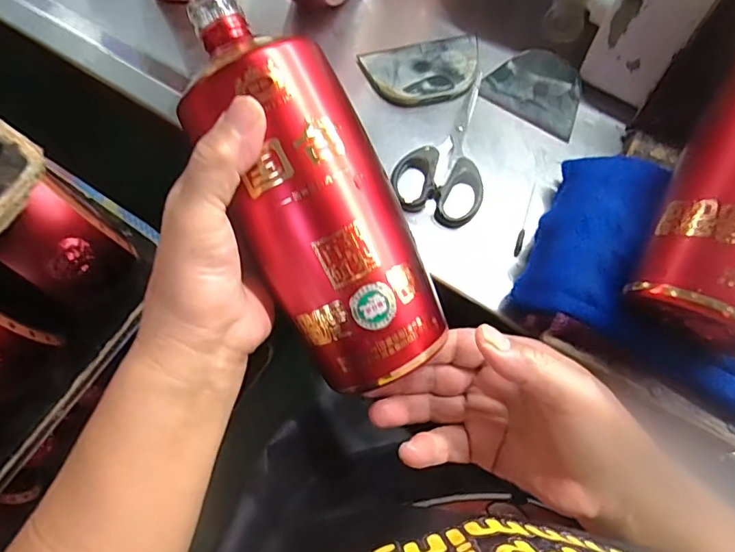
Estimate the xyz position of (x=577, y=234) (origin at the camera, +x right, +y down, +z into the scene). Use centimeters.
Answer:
(12.4, -2.4, 29.6)

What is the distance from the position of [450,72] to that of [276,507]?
353 millimetres

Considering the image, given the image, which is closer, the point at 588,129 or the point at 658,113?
the point at 658,113

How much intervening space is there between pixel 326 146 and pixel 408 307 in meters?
0.092

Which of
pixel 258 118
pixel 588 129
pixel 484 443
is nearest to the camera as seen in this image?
pixel 258 118

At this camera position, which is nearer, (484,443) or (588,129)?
(484,443)

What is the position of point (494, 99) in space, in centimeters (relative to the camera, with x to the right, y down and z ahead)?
(10.0, -13.9, 39.6)

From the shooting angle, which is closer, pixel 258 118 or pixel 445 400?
pixel 258 118

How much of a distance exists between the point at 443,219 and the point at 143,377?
0.225 metres

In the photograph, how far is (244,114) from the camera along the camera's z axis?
212 millimetres

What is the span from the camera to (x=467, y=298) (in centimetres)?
34.3

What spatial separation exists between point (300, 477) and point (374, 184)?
24.7 cm

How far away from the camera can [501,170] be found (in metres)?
0.377

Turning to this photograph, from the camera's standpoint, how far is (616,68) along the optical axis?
0.373 meters

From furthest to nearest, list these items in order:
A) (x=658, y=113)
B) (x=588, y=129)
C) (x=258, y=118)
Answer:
(x=588, y=129) > (x=658, y=113) > (x=258, y=118)

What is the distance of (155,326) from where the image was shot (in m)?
0.223

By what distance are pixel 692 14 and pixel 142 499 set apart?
0.416 m

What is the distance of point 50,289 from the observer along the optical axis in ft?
1.091

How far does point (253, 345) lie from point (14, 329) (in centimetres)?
17.9

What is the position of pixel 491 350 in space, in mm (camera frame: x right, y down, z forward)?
(58, 35, 235)

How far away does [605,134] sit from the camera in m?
0.388

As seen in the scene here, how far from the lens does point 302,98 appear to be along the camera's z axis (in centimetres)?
24.6

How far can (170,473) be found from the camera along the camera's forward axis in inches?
9.06
